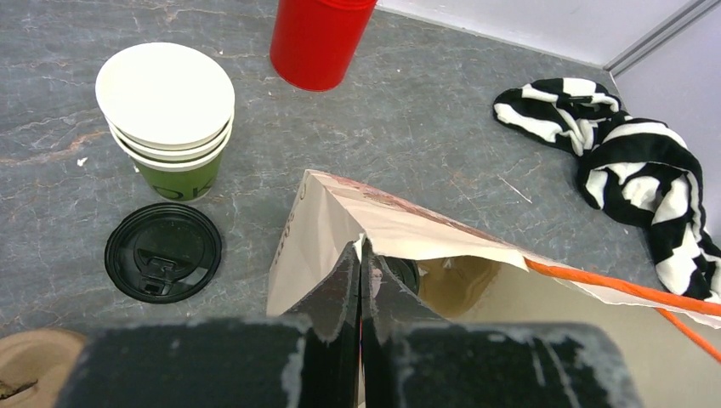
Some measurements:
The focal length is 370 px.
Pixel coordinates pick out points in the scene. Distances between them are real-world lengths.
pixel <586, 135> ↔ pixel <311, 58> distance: 47.3 cm
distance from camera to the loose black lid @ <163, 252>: 33.8 cm
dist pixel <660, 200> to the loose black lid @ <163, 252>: 72.4 cm
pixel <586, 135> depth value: 61.3 cm
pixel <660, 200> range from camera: 60.1 cm
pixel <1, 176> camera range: 32.9 cm
